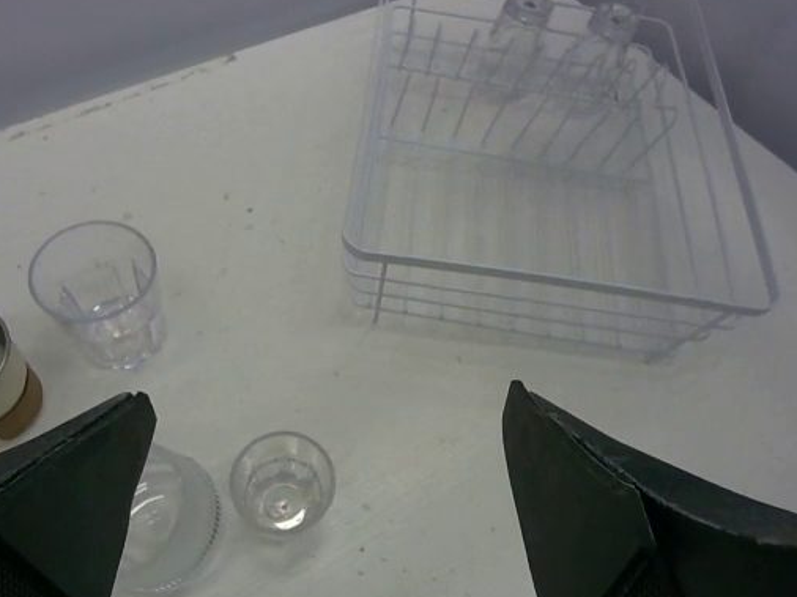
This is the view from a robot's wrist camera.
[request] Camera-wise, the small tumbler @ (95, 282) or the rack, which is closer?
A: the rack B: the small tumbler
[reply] B
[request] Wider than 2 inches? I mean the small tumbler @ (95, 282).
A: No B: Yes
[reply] B
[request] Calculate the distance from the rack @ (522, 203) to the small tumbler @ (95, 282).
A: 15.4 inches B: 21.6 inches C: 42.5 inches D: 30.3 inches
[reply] A
